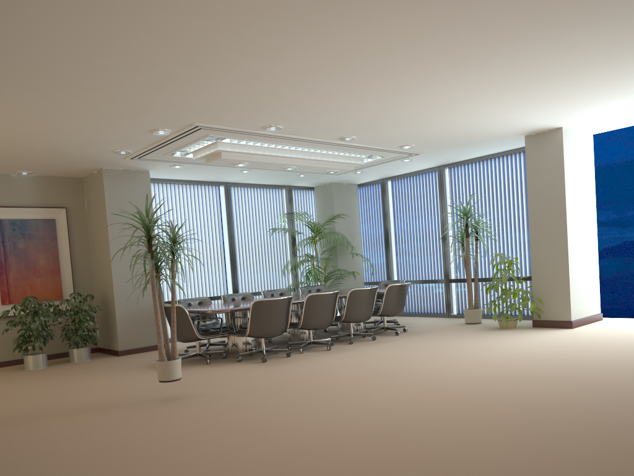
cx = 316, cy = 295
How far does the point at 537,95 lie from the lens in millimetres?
6402

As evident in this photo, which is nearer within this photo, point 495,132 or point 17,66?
point 17,66

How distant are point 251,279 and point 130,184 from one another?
336cm

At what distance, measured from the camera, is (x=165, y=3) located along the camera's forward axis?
143 inches

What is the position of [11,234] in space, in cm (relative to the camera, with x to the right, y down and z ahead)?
(-485, -98, 866)

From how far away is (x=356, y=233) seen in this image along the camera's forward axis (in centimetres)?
1251

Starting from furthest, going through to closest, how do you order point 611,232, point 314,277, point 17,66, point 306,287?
point 611,232, point 314,277, point 306,287, point 17,66

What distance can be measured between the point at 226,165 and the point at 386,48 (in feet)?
13.5

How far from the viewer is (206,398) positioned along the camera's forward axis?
5.44 m

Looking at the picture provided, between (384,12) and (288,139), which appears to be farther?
(288,139)

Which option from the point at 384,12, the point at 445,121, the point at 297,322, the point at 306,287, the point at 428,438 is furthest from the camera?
the point at 306,287

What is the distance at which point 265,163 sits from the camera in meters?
8.42

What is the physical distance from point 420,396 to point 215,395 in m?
2.06

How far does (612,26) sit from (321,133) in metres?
3.81

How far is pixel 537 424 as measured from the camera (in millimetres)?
3878

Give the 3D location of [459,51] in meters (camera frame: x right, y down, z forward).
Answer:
(1.27, -2.18, 4.87)

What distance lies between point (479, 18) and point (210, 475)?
3859 mm

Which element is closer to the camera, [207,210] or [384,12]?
[384,12]

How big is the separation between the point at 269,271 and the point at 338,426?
26.0 feet

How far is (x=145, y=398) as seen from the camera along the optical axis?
5.64m

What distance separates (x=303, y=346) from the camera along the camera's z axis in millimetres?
7879

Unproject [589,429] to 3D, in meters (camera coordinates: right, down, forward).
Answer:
(1.84, 0.90, 3.70)

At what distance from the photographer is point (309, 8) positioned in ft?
12.6
